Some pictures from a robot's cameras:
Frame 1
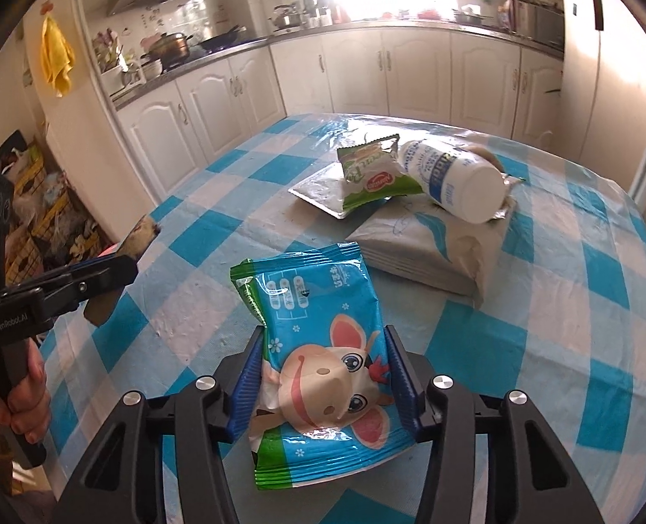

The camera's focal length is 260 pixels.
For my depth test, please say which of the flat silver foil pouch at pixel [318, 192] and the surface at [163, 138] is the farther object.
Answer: The surface at [163, 138]
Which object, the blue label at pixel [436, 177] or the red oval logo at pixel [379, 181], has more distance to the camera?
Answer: The red oval logo
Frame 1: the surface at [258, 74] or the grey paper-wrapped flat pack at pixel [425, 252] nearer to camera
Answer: The grey paper-wrapped flat pack at pixel [425, 252]
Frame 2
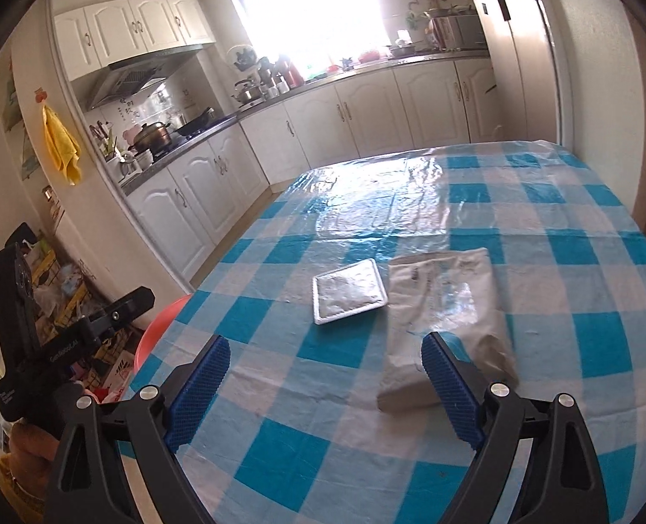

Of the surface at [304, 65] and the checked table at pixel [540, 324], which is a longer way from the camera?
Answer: The surface at [304, 65]
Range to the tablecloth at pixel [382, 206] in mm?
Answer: Approx. 343 millimeters
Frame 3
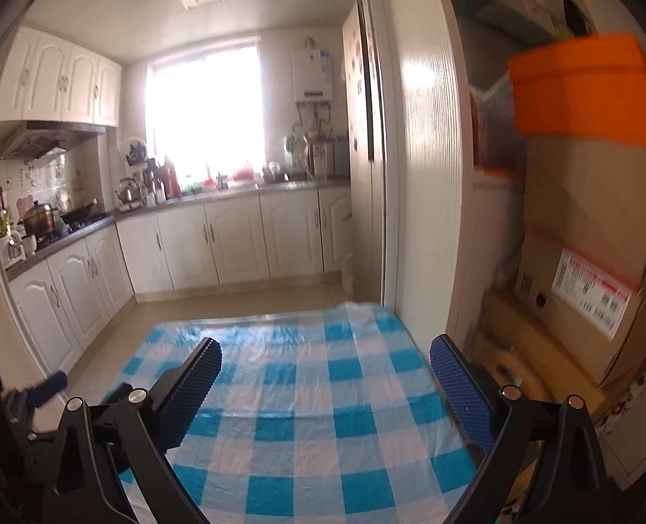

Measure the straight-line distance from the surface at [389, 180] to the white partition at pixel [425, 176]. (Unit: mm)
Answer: Approx. 111 millimeters
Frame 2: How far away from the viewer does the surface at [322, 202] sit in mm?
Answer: Approx. 414 millimeters
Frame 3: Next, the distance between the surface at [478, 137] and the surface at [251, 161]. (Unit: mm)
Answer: Approx. 2106 millimeters
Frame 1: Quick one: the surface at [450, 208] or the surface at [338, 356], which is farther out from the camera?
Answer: The surface at [450, 208]
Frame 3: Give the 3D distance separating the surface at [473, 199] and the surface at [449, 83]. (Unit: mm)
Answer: Approx. 159 millimeters
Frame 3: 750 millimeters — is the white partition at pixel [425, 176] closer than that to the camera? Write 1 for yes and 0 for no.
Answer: 1
